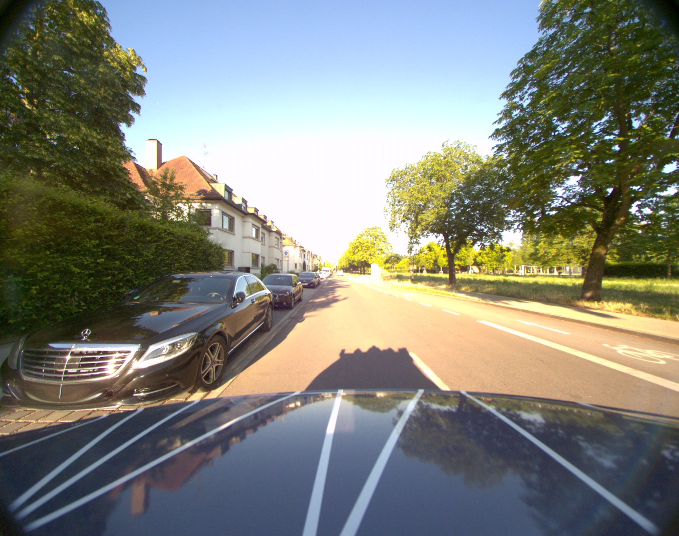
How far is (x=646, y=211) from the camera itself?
8.84 meters

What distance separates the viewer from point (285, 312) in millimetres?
9694

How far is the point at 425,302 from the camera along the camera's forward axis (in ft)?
38.5

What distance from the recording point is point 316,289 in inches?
838

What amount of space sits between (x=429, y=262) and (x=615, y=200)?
74495mm

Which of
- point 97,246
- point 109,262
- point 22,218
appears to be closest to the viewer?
point 22,218

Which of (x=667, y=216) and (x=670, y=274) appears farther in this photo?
(x=670, y=274)

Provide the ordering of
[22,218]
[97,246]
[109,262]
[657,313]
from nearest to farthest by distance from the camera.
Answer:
1. [22,218]
2. [97,246]
3. [109,262]
4. [657,313]

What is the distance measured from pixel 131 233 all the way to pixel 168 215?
22.0ft

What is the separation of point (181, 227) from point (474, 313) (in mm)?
13070

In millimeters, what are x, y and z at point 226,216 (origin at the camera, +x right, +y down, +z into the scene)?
(-9631, -4564, 20039)

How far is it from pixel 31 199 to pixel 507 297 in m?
15.8

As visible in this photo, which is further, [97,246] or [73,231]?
[97,246]

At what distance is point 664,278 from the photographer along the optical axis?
81.1 ft

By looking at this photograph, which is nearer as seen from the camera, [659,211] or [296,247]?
[659,211]

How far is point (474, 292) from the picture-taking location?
14506 millimetres

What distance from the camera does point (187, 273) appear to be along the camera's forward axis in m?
9.23

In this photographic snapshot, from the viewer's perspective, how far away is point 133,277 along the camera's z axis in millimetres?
6943

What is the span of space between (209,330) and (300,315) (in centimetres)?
605

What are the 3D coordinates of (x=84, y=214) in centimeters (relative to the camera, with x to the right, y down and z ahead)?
(-582, -127, 542)

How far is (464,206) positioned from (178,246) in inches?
688

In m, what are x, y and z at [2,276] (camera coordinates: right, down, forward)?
(-5.88, 0.10, 4.14)

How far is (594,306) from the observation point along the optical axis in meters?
8.05
